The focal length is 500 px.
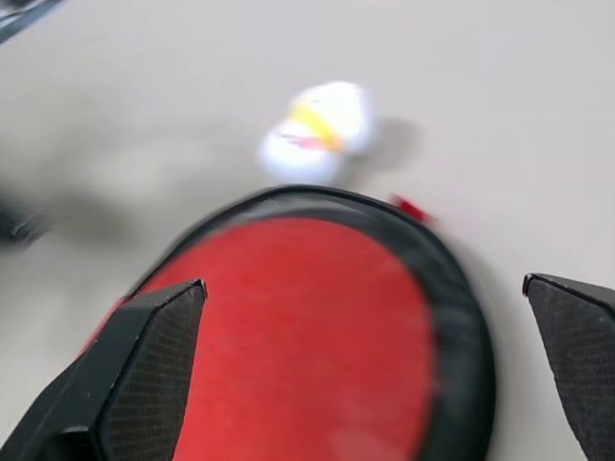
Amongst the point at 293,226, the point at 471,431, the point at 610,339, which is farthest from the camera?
the point at 293,226

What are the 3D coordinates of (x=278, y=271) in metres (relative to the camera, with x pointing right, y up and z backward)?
(-0.014, -0.020, -0.241)

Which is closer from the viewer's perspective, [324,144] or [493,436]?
[493,436]

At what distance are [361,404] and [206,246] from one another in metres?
0.119

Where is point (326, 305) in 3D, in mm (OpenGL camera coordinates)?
(9, -34, -224)

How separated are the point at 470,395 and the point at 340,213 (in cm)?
11.1

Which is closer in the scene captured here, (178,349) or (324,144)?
(178,349)

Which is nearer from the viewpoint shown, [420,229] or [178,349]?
[178,349]

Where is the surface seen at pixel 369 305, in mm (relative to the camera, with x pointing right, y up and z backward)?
(28, -33, -219)

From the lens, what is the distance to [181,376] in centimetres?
8.9

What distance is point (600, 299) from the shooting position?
7.9 cm

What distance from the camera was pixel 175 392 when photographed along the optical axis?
0.280 feet

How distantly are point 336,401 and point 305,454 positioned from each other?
0.076ft

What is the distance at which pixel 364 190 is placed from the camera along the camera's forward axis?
11.35 inches

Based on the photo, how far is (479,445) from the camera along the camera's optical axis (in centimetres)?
17.9

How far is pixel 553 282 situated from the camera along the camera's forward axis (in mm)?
96

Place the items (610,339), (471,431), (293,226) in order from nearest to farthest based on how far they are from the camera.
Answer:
(610,339), (471,431), (293,226)

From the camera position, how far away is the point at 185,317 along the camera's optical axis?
0.305 ft

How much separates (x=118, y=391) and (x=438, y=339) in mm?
161

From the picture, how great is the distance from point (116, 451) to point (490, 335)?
0.194 metres

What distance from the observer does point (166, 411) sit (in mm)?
80

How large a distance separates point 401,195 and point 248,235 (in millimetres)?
90

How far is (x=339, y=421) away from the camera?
0.625ft
